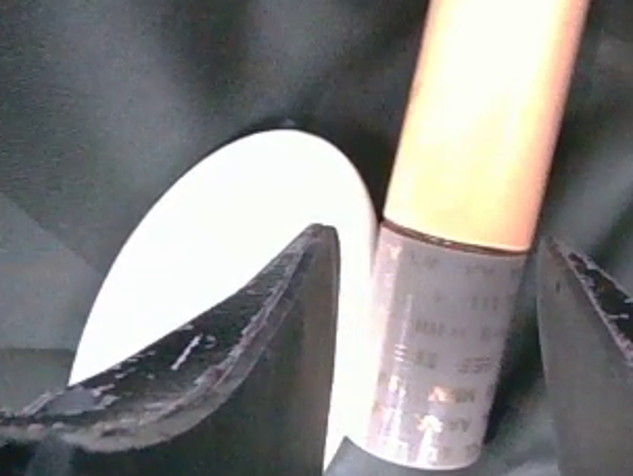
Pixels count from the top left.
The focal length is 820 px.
From where the picture was taken, the spot at (425, 397) is about 159 millimetres away.
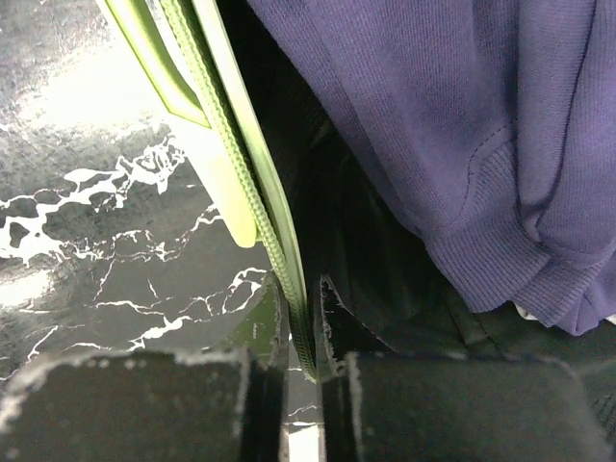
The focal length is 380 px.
From where the picture was taken, the spot at (158, 233) is about 225 millimetres away.
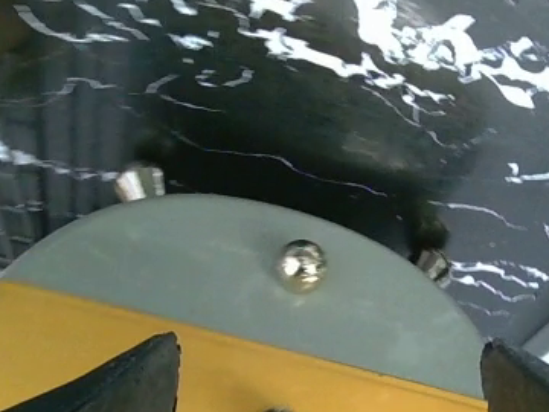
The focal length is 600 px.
From where the picture was taken, the spot at (177, 324) is about 225 millimetres away.
